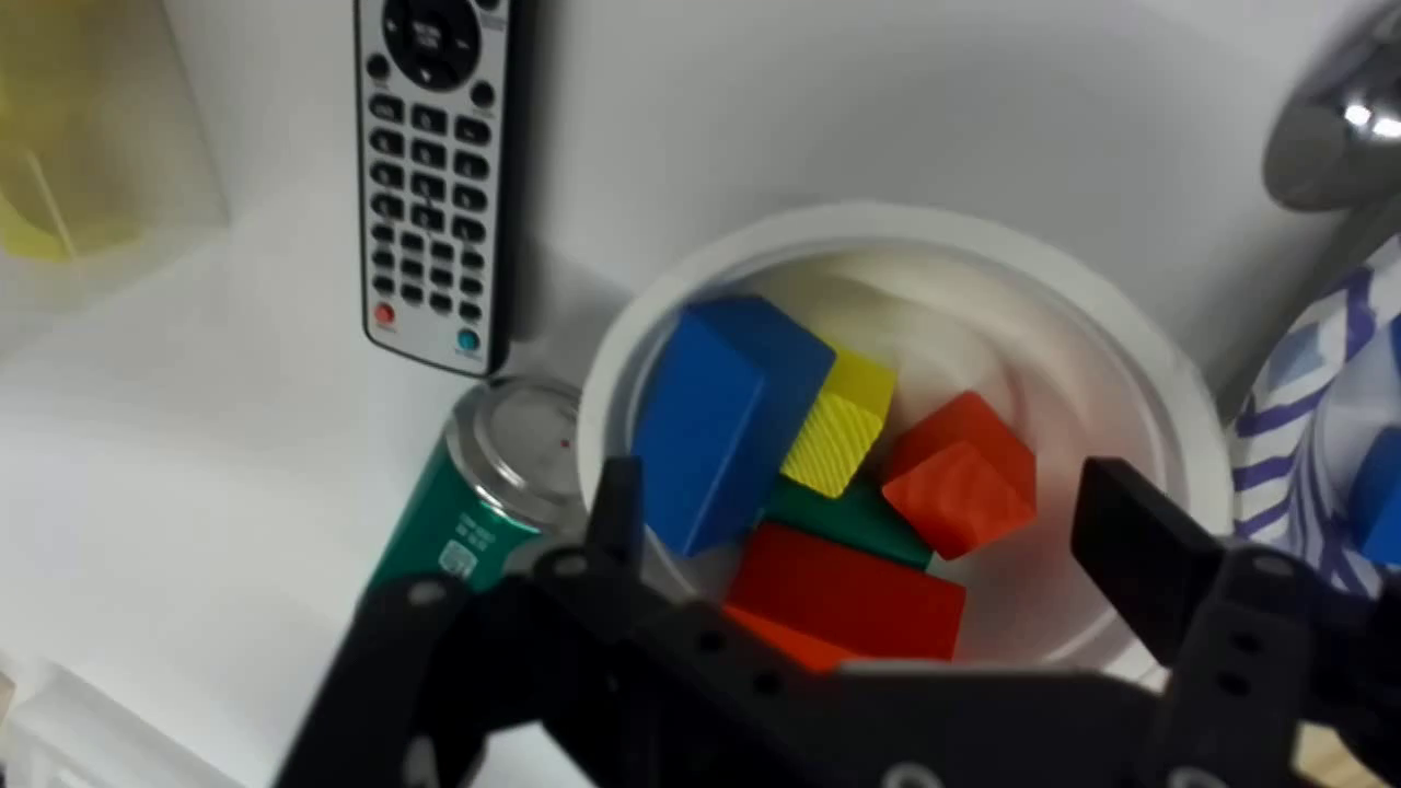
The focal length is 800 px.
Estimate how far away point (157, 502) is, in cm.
37.3
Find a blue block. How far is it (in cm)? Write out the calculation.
Position in the image: (724, 410)
Edge pixels: (657, 535), (775, 307)
Size in the image = √((775 - 657)² + (535 - 307)²) = 257 px
Actual size ≈ 6.1 cm
Depth = focal length · actual size / size in the image = 800 · 6.1 / 257 = 19.0 cm
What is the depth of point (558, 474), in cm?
23.6
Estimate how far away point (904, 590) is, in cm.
20.6
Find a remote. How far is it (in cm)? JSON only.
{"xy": [427, 197], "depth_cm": 23.1}
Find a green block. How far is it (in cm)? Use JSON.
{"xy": [848, 523], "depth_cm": 21.7}
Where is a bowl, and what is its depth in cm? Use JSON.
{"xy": [854, 224], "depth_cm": 17.7}
